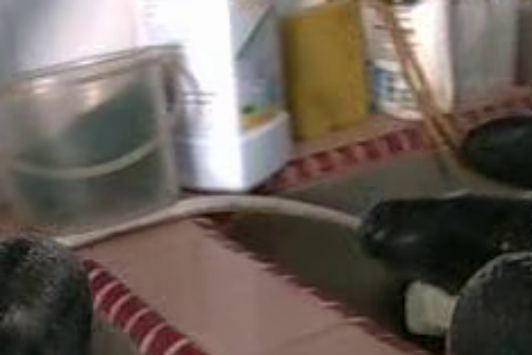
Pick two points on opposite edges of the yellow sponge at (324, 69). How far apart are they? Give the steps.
Physical size ≈ 8.8 cm
Edges: (320, 6), (328, 131)
Apparent size = √((328 - 320)² + (131 - 6)²) = 125 px
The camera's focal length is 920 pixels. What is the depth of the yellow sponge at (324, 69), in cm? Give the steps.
Depth = focal length × physical size / apparent size = 920 × 8.8 / 125 = 64.8 cm
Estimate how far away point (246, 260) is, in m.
0.48
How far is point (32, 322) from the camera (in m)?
0.08
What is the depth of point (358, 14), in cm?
66.2
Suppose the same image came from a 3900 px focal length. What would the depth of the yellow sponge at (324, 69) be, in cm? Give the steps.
Depth = focal length × physical size / apparent size = 3900 × 8.8 / 125 = 274.6 cm
